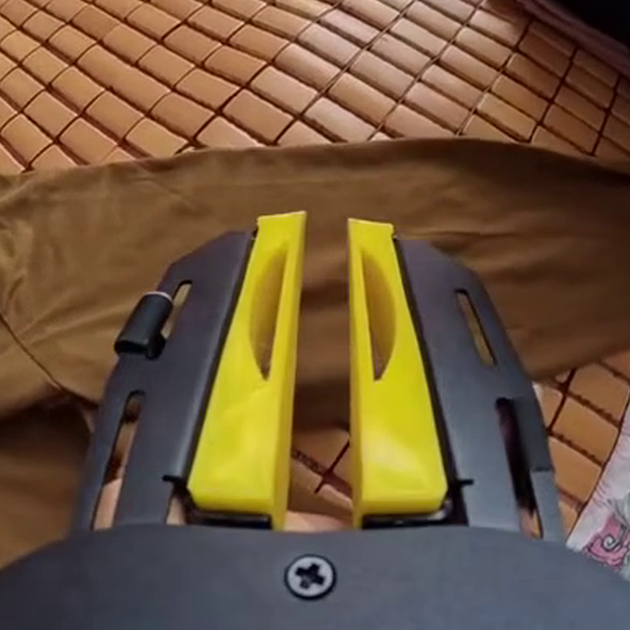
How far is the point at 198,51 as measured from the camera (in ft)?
0.869

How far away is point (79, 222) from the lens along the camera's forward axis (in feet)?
0.754

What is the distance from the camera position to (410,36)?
0.889 feet

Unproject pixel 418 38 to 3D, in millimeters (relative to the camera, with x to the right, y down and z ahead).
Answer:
(72, -187, 271)

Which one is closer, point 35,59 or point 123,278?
point 123,278

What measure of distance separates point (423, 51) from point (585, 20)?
12.8cm

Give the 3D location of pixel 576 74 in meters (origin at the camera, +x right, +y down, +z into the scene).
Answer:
(0.193, -0.167, 0.269)

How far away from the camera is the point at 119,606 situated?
0.161 ft

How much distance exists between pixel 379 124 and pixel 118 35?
0.653 feet

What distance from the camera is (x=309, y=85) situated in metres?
0.260

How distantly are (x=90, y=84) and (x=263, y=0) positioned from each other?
5.41 inches

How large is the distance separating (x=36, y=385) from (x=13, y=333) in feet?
0.105

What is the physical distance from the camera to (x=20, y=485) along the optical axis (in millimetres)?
199

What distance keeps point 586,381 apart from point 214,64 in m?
0.294

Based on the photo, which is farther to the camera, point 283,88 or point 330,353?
point 283,88

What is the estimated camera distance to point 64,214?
0.230 m

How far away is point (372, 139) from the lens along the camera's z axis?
0.824 ft

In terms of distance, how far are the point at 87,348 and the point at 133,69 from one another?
0.185 metres

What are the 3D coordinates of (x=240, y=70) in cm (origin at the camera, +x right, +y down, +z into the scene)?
(-4.9, -15.2, 26.0)

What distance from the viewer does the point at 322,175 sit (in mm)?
241

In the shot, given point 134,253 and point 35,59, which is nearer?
point 134,253
